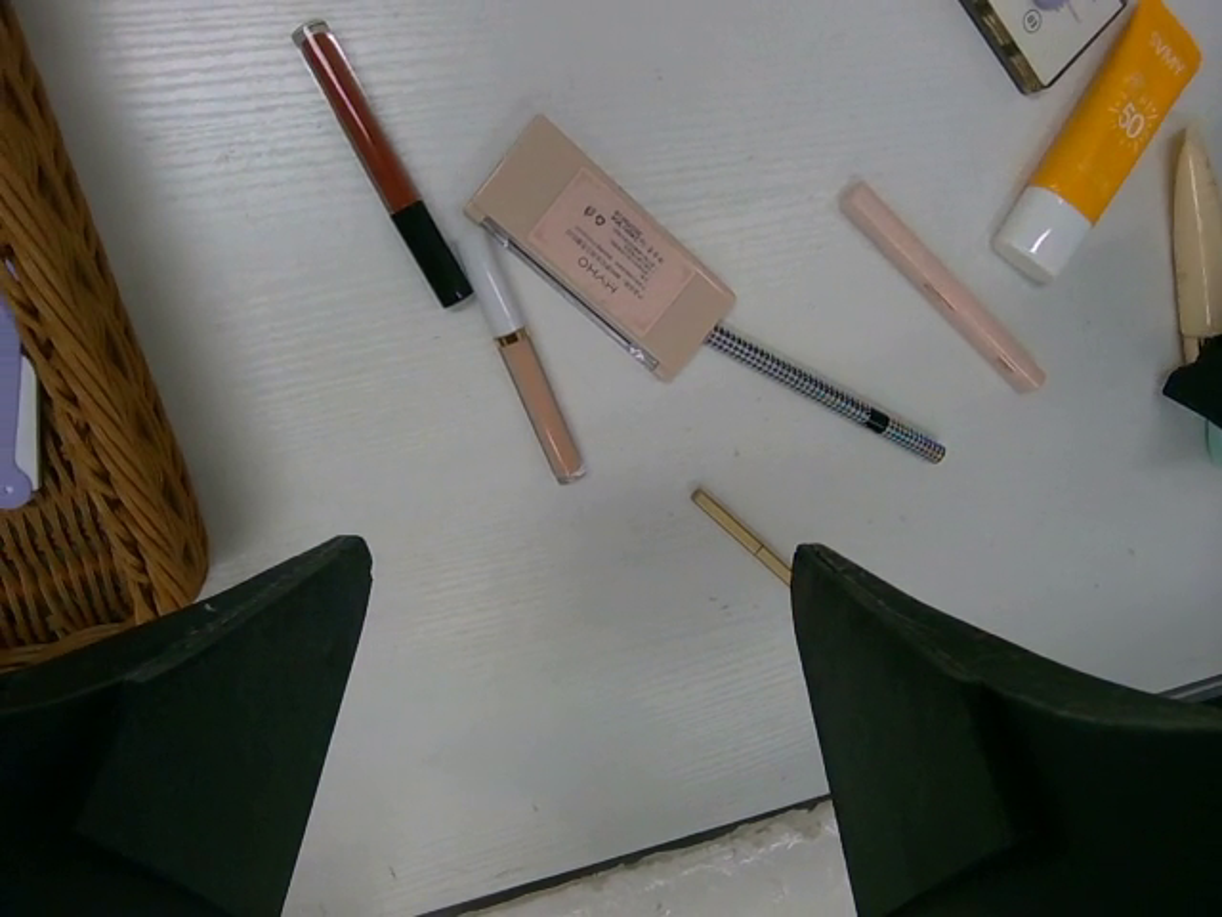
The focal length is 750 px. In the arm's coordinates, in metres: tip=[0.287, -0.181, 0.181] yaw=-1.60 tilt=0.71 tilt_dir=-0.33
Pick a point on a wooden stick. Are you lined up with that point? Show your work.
Wooden stick: at (741, 535)
Where the gripper would land if lowered straight down: (493, 429)
Offset right in the image ≈ 0.108 m
Offset up in the image ≈ -0.051 m
Image right, in the arm's axes = (cos(yaw), sin(yaw)) = (cos(-1.60), sin(-1.60)) = (-0.029, -1.000)
Image up, in the arm's axes = (-sin(yaw), cos(yaw)) = (1.000, -0.029)
Move = offset right × image right + offset up × image up = 0.108 × (-0.029, -1.000) + (-0.051) × (1.000, -0.029) = (-0.054, -0.107) m
Goal = tip + move = (0.287, -0.181) + (-0.054, -0.107) = (0.233, -0.288) m
Length of the move = √((-0.054)² + (-0.107)²) = 0.120 m
Lined up (within 0.02 m)? 0.120 ≥ 0.02, so no
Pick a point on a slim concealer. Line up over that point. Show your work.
Slim concealer: at (531, 373)
Where the gripper would land if lowered straight down: (493, 429)
Offset right in the image ≈ 0.014 m
Offset up in the image ≈ 0.022 m
Image right, in the arm's axes = (cos(yaw), sin(yaw)) = (cos(-1.60), sin(-1.60)) = (-0.029, -1.000)
Image up, in the arm's axes = (-sin(yaw), cos(yaw)) = (1.000, -0.029)
Move = offset right × image right + offset up × image up = 0.014 × (-0.029, -1.000) + 0.022 × (1.000, -0.029) = (0.022, -0.015) m
Goal = tip + move = (0.287, -0.181) + (0.022, -0.015) = (0.309, -0.196) m
Length of the move = √(0.022² + (-0.015)²) = 0.027 m
Lined up before moving (within 0.02 m)? 0.027 ≥ 0.02, so no
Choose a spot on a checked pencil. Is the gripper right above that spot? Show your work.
Checked pencil: at (831, 392)
Where the gripper would land if lowered straight down: (493, 429)
Offset right in the image ≈ 0.143 m
Offset up in the image ≈ 0.012 m
Image right, in the arm's axes = (cos(yaw), sin(yaw)) = (cos(-1.60), sin(-1.60)) = (-0.029, -1.000)
Image up, in the arm's axes = (-sin(yaw), cos(yaw)) = (1.000, -0.029)
Move = offset right × image right + offset up × image up = 0.143 × (-0.029, -1.000) + 0.012 × (1.000, -0.029) = (0.008, -0.143) m
Goal = tip + move = (0.287, -0.181) + (0.008, -0.143) = (0.295, -0.324) m
Length of the move = √(0.008² + (-0.143)²) = 0.143 m
Lined up (within 0.02 m)? 0.143 ≥ 0.02, so no
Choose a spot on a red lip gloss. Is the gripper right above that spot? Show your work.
Red lip gloss: at (373, 155)
Where the gripper would land if lowered straight down: (493, 429)
Offset right in the image ≈ -0.041 m
Offset up in the image ≈ 0.100 m
Image right, in the arm's axes = (cos(yaw), sin(yaw)) = (cos(-1.60), sin(-1.60)) = (-0.029, -1.000)
Image up, in the arm's axes = (-sin(yaw), cos(yaw)) = (1.000, -0.029)
Move = offset right × image right + offset up × image up = -0.041 × (-0.029, -1.000) + 0.100 × (1.000, -0.029) = (0.101, 0.038) m
Goal = tip + move = (0.287, -0.181) + (0.101, 0.038) = (0.388, -0.143) m
Length of the move = √(0.101² + 0.038²) = 0.108 m
Lined up (within 0.02 m)? 0.108 ≥ 0.02, so no
